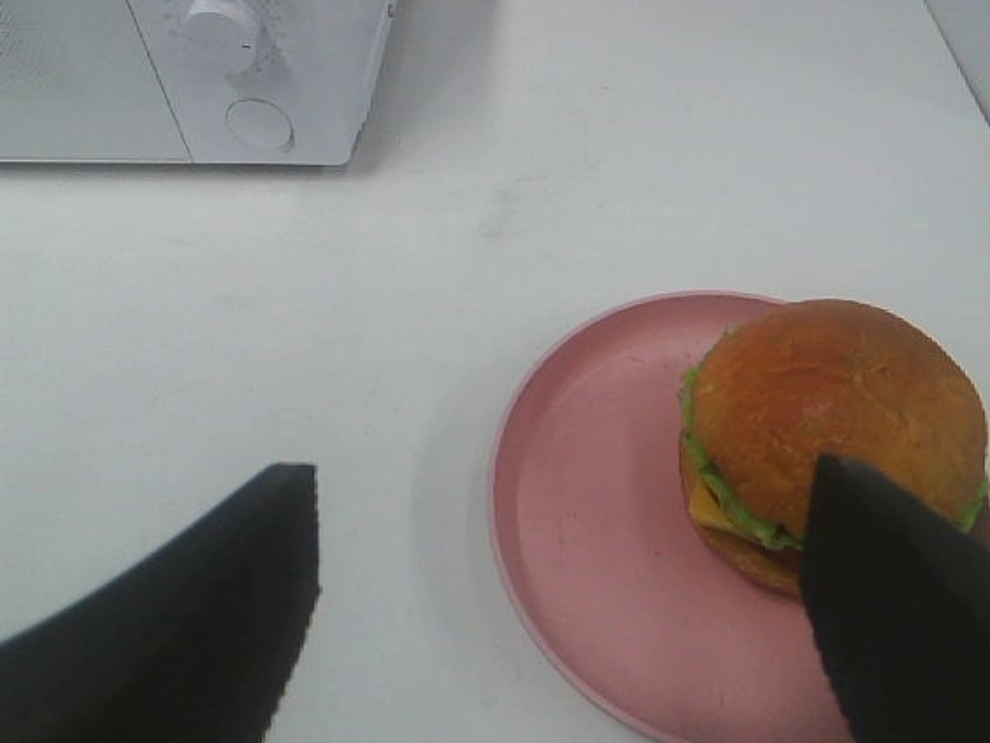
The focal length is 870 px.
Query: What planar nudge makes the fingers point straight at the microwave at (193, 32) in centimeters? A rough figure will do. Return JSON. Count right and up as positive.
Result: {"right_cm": -17, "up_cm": 4}
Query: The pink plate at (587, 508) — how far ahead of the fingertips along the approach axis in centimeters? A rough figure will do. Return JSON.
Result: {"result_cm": 22}
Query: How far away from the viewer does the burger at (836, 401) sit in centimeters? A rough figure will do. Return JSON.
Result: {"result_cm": 30}
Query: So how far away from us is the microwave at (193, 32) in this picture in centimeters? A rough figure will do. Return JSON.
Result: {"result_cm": 43}
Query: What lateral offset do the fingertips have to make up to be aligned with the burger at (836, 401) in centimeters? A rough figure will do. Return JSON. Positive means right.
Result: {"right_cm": 10}
